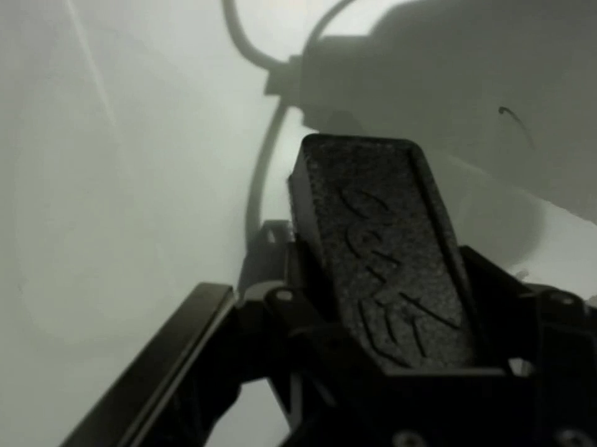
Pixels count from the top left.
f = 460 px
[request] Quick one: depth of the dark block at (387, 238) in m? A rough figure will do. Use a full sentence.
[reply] Seen from the camera, the dark block at (387, 238) lies at a depth of 0.14 metres.
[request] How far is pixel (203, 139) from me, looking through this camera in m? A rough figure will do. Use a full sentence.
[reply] The picture puts pixel (203, 139) at a depth of 0.22 metres.
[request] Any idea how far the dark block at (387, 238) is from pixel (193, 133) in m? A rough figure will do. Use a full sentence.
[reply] The vector from the dark block at (387, 238) to pixel (193, 133) has a length of 0.12 metres.
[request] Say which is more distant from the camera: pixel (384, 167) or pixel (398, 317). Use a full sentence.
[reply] Of pixel (384, 167) and pixel (398, 317), the one farther from the camera is pixel (384, 167).
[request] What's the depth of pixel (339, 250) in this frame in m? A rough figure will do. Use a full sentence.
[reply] Measured from the camera, pixel (339, 250) is 0.14 metres away.
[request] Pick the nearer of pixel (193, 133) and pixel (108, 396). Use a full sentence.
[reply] For pixel (193, 133) versus pixel (108, 396), closer to the camera is pixel (108, 396).
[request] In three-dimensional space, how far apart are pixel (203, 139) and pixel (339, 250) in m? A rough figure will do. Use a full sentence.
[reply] Between pixel (203, 139) and pixel (339, 250), the distance is 0.11 metres.
